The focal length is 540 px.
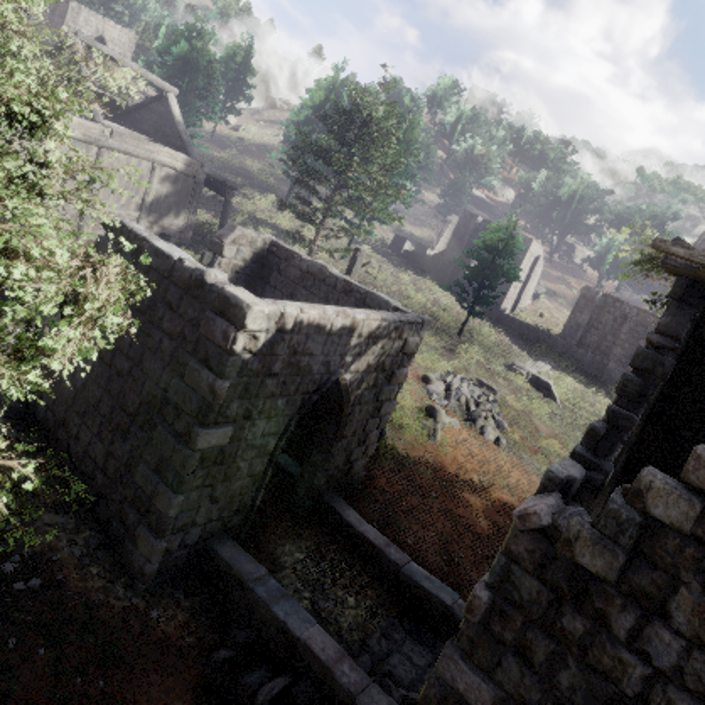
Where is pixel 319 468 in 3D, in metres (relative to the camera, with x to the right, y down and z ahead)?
(-0.69, 2.49, 12.38)

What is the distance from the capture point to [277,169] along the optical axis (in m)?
59.1

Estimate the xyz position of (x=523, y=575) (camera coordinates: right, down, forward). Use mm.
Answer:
(1828, 2336, 5857)

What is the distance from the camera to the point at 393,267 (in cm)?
4032

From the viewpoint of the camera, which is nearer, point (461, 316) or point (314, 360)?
point (314, 360)

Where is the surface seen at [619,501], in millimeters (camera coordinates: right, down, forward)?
(2594, 1425, 5204)

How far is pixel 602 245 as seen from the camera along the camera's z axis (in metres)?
61.0

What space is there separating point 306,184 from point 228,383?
761 inches

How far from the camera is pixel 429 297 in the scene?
36335 mm

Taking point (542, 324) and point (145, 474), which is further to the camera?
point (542, 324)

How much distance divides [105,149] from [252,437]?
1769 cm

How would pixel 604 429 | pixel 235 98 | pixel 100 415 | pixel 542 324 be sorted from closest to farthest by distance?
pixel 604 429, pixel 100 415, pixel 542 324, pixel 235 98

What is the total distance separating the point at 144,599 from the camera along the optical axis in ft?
31.2

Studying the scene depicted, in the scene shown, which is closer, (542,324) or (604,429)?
(604,429)

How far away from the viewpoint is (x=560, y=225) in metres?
73.1

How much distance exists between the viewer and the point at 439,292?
38520 millimetres

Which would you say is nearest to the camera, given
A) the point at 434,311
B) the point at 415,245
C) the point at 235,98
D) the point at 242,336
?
the point at 242,336

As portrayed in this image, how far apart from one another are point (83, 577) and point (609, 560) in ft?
26.4

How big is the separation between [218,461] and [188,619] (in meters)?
2.67

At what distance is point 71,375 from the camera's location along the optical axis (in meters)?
11.0

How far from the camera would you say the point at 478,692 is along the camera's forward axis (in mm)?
6150

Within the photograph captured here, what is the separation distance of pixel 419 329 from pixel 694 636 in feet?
28.2

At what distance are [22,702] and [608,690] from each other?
272 inches
